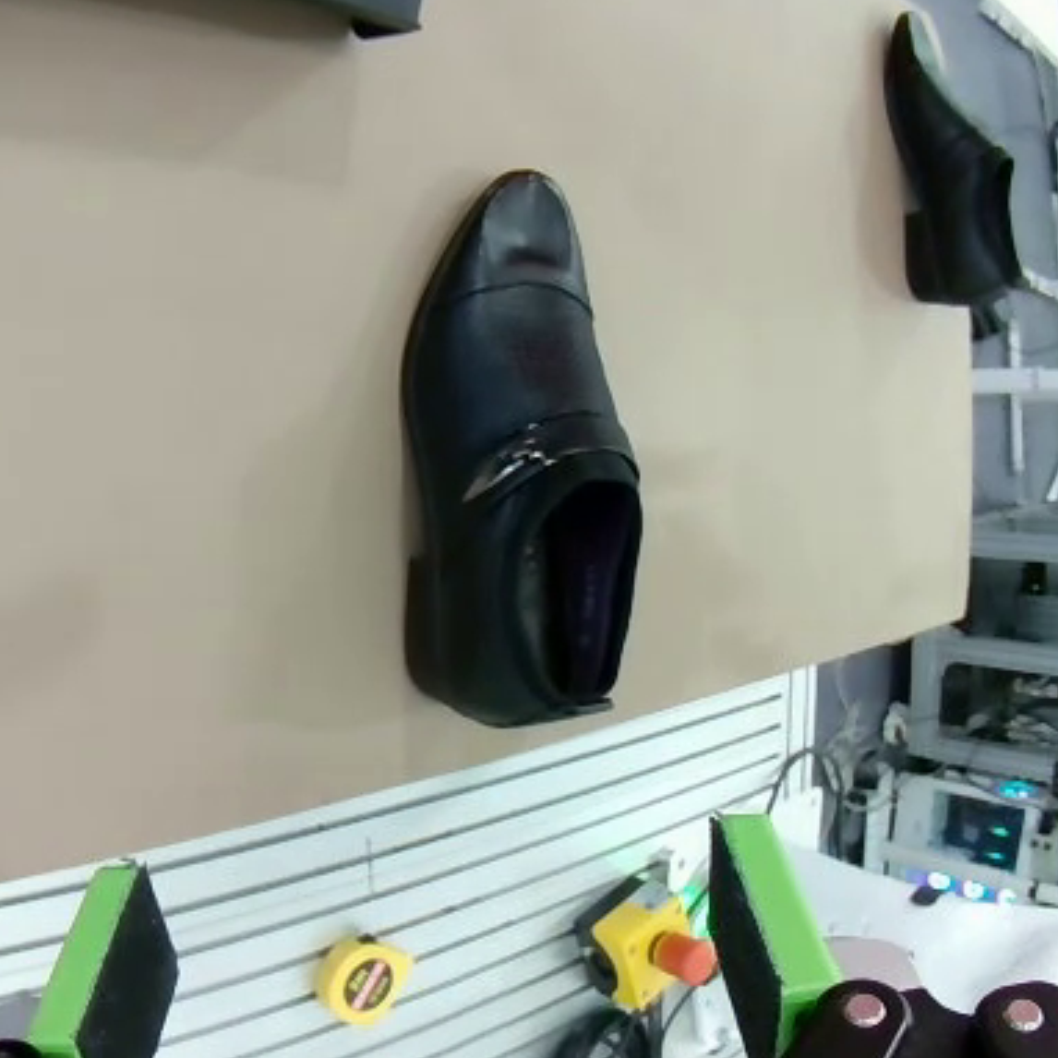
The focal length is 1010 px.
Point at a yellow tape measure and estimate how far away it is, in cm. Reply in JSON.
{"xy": [358, 979], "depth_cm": 64.6}
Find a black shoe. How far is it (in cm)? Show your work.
Pixel: (519, 585)
Endpoints: (411, 450), (630, 447)
Apparent span = √((630 − 411)² + (450 − 447)²) = 219 px
Actual span ≈ 10.1 cm
Distance = focal length × actual span / apparent span = 1010 × 10.1 / 219 = 46.6 cm
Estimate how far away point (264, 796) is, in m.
0.456
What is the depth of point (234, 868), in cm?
60.5
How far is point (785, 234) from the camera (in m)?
0.651
